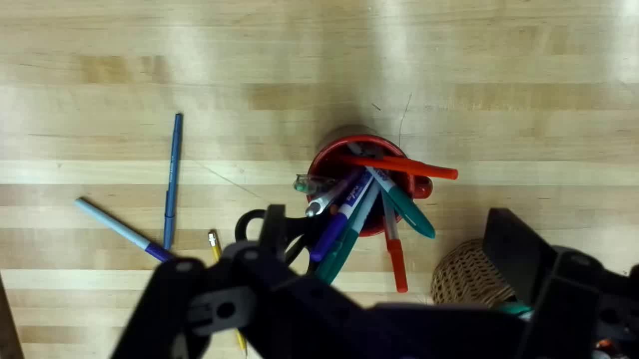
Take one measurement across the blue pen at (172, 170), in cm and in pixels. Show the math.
Physical size ≈ 15.0 cm
Edges: (167, 249), (177, 113)
Size in the image = √((177 − 167)² + (249 − 113)²) = 136 px
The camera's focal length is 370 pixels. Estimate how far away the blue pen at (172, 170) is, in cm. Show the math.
Depth = focal length × physical size ÷ size in the image = 370 × 15.0 ÷ 136 = 40.8 cm
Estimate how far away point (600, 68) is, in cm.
35.1
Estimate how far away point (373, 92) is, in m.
0.361
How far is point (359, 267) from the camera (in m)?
0.421
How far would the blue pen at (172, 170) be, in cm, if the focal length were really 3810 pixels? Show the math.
Depth = focal length × physical size ÷ size in the image = 3810 × 15.0 ÷ 136 = 420.2 cm
